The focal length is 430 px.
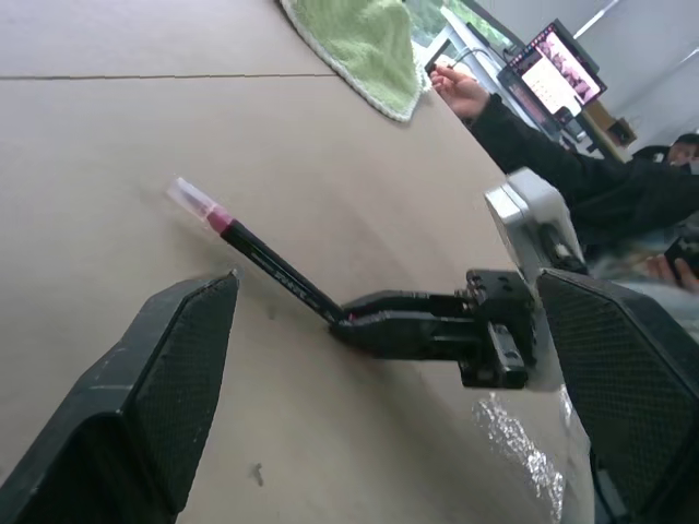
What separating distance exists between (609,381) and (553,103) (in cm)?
154.2

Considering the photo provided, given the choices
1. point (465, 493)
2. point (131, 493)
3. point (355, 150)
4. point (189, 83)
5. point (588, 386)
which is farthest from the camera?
point (355, 150)

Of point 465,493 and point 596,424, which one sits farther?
point 465,493

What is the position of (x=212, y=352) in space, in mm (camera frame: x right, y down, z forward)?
(-27, 17, 84)

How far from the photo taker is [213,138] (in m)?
0.258

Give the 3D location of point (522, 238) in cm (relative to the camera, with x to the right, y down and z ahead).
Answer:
(7.7, -1.1, 18.8)

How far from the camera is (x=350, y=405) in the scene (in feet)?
0.682

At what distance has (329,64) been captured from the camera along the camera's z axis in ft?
1.442

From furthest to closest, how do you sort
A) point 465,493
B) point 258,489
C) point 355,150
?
point 355,150, point 465,493, point 258,489

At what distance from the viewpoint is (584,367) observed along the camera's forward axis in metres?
0.084

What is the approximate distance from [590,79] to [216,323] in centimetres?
154.8

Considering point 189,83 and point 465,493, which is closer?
point 465,493

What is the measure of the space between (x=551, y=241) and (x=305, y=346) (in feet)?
0.403

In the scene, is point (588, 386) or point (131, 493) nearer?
point (131, 493)

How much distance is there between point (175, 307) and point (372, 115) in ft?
1.325

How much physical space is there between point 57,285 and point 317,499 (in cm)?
12.9

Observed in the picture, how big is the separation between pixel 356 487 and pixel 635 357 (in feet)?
0.489

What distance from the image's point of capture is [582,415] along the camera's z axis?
85 mm

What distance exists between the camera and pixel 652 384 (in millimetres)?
64

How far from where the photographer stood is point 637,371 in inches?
2.68

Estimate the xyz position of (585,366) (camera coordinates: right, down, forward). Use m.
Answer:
(0.047, 0.020, 0.083)

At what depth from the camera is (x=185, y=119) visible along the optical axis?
0.823 ft

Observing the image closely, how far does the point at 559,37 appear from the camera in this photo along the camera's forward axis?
128.8 cm
